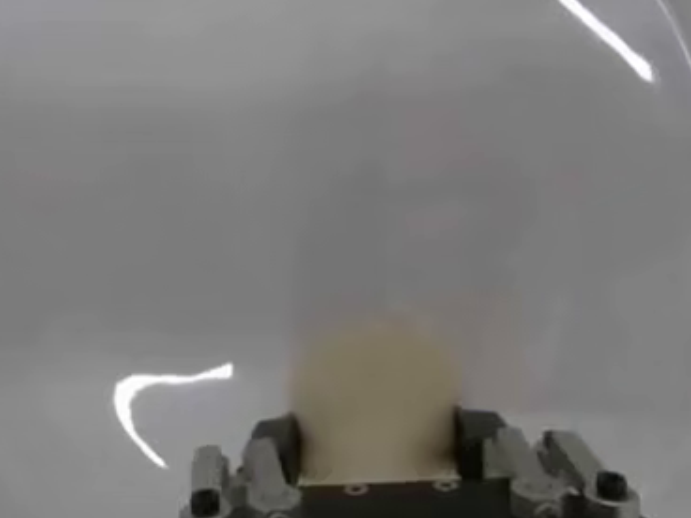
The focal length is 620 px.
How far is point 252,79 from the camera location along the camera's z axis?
236 mm

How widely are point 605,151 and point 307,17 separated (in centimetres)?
12.8

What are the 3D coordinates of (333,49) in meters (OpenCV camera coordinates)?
(-0.005, -0.079, 0.239)

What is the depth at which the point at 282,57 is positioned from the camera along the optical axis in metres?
0.237

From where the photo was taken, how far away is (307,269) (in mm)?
237

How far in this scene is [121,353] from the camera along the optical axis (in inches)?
9.11

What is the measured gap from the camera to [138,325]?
9.13 inches

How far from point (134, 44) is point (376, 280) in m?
0.126

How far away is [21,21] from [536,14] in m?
0.193

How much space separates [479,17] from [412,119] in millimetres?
48

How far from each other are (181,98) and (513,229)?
136mm

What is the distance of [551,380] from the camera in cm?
24.5

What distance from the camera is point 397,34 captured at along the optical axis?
0.791 feet

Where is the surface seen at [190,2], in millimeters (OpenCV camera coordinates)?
(-58, -95, 235)

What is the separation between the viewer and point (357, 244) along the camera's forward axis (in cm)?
23.9

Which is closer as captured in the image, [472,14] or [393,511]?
[393,511]

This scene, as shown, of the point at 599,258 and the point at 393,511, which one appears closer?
the point at 393,511

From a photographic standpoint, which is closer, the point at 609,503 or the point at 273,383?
the point at 609,503

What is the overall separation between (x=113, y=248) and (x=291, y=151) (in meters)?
0.076

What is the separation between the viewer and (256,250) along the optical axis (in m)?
0.236

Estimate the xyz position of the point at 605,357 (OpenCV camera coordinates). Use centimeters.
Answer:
(10.4, 4.0, 24.7)
